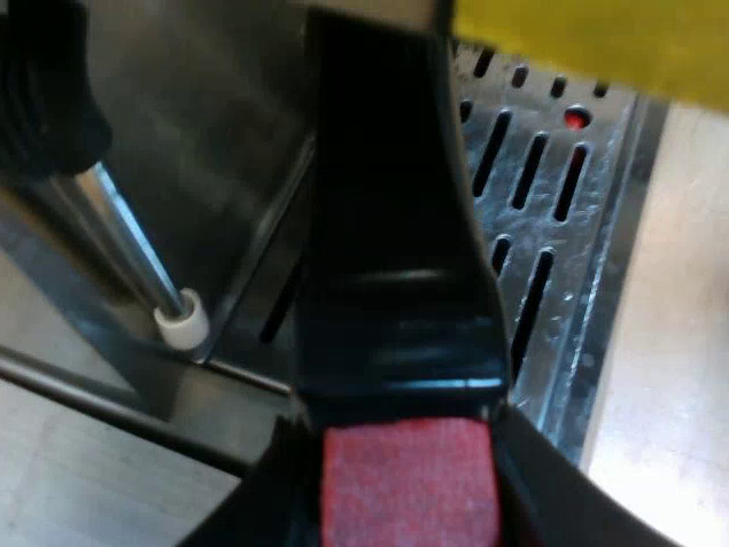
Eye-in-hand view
| real distance the espresso machine located at (191, 138) to point (479, 142) (inches) | 4.8 |
| 3D dist the dark handle located at (387, 205) to the drip tray located at (571, 205) (inches) | 7.1 |
| the drip tray located at (571, 205) depth from viewpoint (inches) | 10.1 |
| camera-to-point (527, 254) distance (inches) | 9.7 |
| sensor-to-espresso machine located at (191, 138) distance (inches) | 7.5 |
| 3D dist point (528, 98) to point (63, 264) (inches) | 7.7 |
